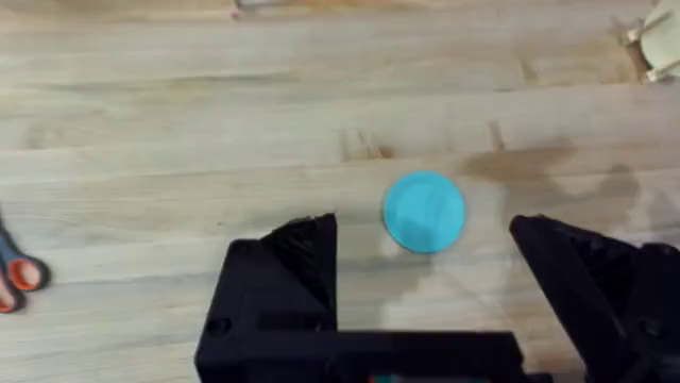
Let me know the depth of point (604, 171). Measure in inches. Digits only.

22.5

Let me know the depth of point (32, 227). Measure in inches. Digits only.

20.6

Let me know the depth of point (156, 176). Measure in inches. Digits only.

21.2

